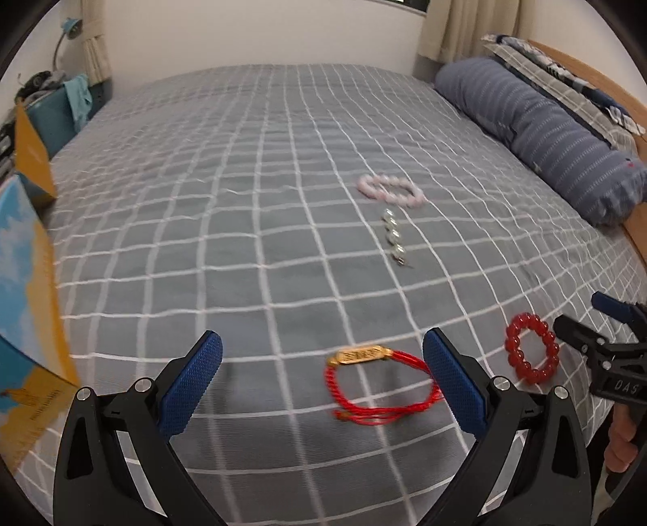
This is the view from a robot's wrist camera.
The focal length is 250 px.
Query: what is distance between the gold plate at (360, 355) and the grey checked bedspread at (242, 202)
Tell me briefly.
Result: ~186 mm
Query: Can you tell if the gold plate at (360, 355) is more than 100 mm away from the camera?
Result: yes
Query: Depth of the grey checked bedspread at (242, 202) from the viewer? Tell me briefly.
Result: It's 241 mm away.
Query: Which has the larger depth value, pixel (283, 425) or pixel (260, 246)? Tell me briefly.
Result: I think pixel (260, 246).
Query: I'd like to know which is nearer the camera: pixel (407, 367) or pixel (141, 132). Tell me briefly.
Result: It looks like pixel (407, 367) is nearer.
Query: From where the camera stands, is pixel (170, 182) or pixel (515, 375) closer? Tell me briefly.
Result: Pixel (515, 375) sits closer.
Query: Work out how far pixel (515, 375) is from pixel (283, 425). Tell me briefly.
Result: I get 184 mm.
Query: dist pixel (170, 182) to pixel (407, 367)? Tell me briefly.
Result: Around 328 mm, point to point.
